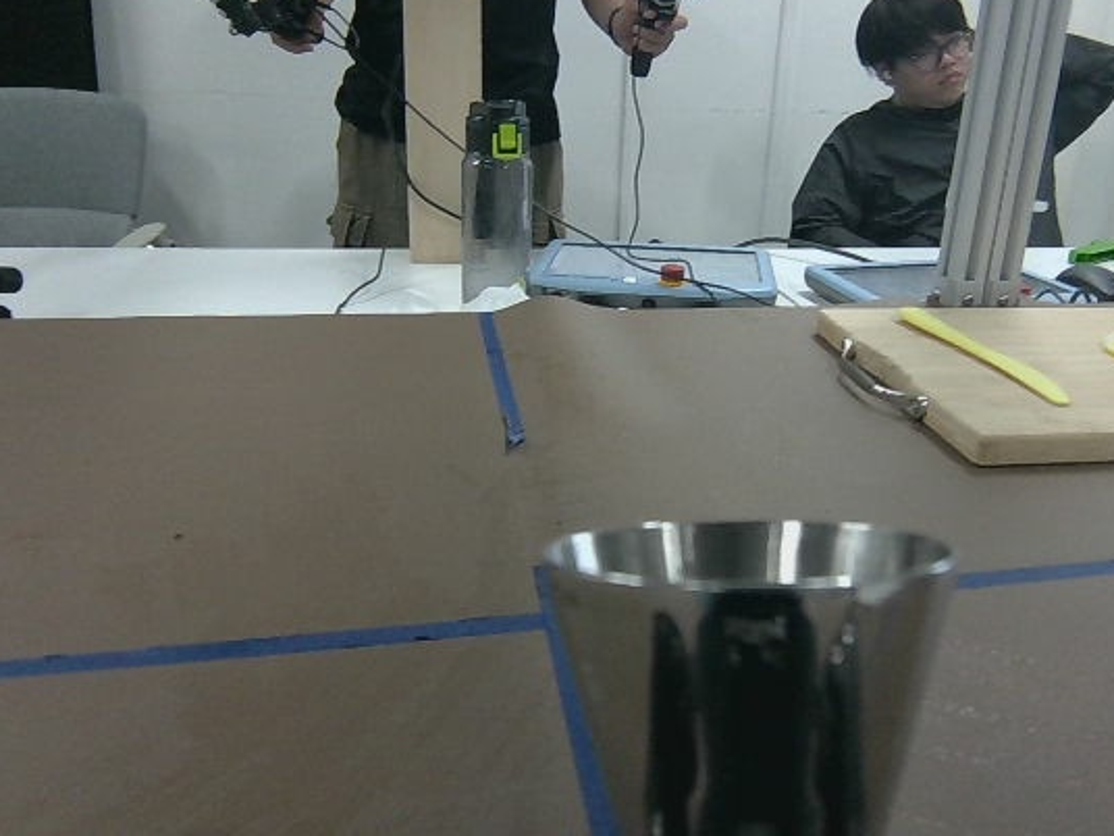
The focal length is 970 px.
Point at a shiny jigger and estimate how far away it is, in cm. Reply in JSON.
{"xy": [749, 660], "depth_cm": 19.6}
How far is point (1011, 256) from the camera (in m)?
0.778
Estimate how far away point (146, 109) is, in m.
2.323
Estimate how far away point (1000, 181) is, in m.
0.750
